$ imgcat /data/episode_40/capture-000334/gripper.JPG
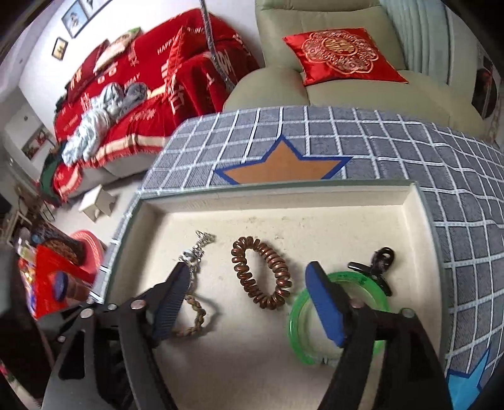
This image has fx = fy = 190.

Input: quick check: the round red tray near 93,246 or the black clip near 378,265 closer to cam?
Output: The black clip.
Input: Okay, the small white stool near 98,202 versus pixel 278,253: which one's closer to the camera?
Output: Pixel 278,253.
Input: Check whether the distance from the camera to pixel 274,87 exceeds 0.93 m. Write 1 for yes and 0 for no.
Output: 0
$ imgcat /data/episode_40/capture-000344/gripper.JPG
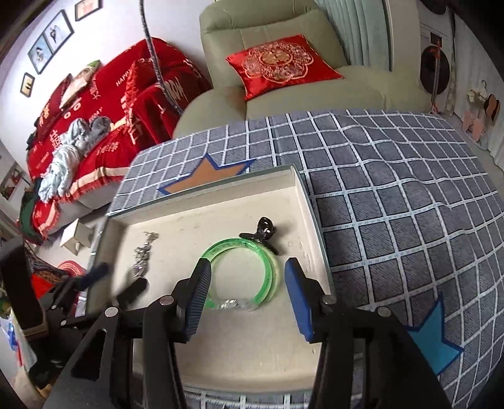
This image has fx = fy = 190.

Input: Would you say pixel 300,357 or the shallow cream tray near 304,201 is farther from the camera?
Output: The shallow cream tray near 304,201.
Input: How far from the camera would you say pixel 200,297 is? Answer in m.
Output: About 0.09 m.
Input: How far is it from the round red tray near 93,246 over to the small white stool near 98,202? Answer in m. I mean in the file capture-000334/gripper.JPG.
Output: About 0.83 m.
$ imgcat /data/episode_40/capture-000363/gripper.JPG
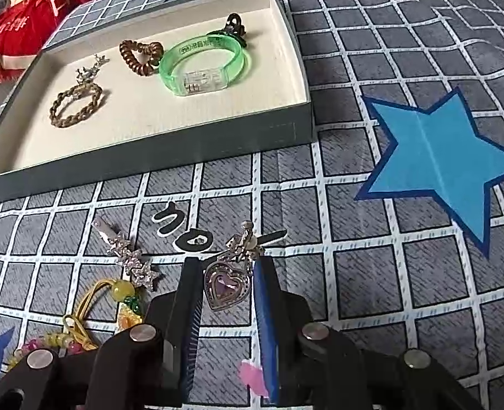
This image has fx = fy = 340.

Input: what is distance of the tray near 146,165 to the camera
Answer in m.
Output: About 0.23 m.
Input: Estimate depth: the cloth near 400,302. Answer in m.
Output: About 0.16 m.
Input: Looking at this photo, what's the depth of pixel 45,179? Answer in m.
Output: About 0.23 m.
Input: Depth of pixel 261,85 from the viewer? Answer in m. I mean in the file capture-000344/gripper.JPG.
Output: About 0.63 m.
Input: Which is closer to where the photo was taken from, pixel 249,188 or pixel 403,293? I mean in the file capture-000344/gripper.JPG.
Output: Pixel 403,293.
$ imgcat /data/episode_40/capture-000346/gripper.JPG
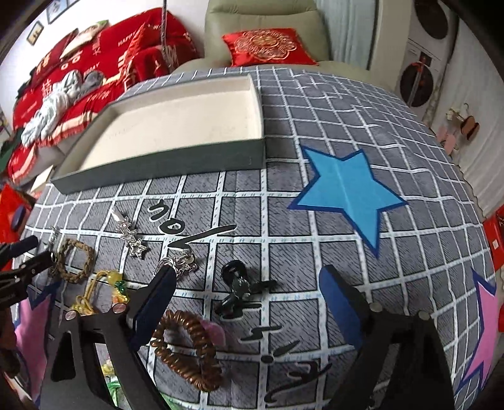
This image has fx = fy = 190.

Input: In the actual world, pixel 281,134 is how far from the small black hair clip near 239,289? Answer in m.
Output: About 0.18 m.
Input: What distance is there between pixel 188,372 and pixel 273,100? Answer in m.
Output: About 0.35 m.
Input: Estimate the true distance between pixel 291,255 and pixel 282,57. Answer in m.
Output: About 0.93 m.
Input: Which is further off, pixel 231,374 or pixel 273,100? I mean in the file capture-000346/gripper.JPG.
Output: Pixel 273,100.
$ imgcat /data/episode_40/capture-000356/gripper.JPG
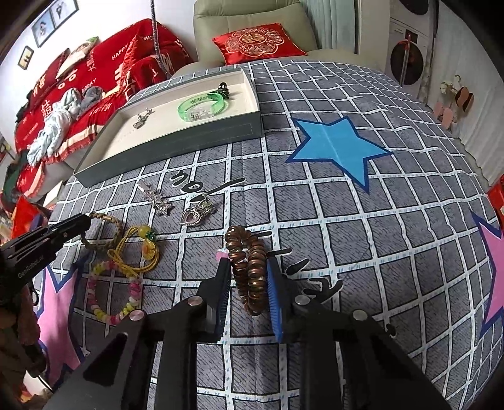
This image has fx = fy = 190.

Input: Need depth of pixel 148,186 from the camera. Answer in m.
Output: About 0.20 m.
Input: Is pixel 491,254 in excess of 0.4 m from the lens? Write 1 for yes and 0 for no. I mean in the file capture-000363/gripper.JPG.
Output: 0
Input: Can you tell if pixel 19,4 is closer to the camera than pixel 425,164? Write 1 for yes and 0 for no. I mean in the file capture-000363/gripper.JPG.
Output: 0
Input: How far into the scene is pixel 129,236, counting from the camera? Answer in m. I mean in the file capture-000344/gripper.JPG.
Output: About 0.26 m.
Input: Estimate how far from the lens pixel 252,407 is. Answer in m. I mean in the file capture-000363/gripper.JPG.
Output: About 0.14 m.
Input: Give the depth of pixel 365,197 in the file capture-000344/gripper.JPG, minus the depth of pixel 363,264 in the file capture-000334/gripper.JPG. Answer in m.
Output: 0.06 m.
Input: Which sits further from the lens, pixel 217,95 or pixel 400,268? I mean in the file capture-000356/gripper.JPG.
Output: Pixel 217,95.
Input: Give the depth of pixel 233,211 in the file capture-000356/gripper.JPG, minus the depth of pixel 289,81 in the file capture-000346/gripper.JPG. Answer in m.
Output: -0.15 m.
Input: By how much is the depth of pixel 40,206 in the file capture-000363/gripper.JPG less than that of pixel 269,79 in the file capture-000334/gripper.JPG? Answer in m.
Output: 0.30 m.
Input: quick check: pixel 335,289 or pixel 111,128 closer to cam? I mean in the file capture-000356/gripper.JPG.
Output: Pixel 335,289.
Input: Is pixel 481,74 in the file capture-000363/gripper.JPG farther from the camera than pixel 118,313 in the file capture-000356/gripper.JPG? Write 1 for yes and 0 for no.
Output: 1
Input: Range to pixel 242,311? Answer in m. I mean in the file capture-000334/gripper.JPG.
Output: About 0.14 m.
